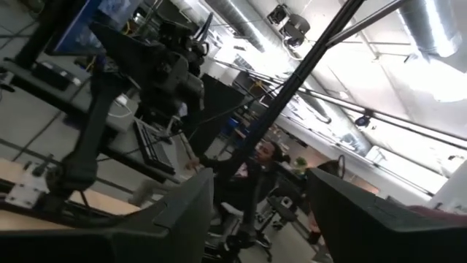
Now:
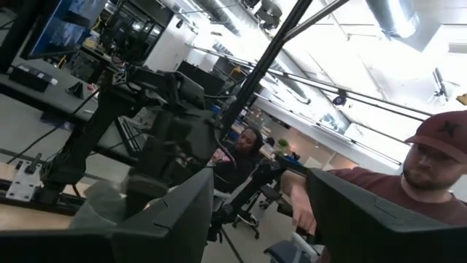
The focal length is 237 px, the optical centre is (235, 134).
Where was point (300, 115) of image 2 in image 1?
[319, 134]
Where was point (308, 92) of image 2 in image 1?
[329, 111]
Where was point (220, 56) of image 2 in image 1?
[241, 70]
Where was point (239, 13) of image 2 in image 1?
[264, 29]
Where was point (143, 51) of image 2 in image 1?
hidden
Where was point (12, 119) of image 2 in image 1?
[37, 119]
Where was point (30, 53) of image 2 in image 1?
[54, 49]
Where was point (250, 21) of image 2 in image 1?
[274, 37]
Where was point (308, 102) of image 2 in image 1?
[328, 121]
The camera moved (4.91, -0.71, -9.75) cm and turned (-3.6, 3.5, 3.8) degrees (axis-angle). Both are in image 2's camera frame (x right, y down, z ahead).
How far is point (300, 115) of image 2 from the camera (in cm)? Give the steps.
Match in image 1: (319, 134)
Lens distortion: small
Without the rotation = (319, 134) rotated by (3.6, -3.5, -3.8) degrees = (303, 114)
Disparity in x = 303 − 300 = 3 px, too small to triangulate
Depth ≈ 565.2 cm
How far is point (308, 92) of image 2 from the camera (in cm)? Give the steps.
Match in image 1: (329, 111)
Lens distortion: small
Without the rotation = (329, 111) rotated by (3.6, -3.5, -3.8) degrees = (311, 91)
Disparity in x = 311 − 308 = 3 px, too small to triangulate
Depth ≈ 556.2 cm
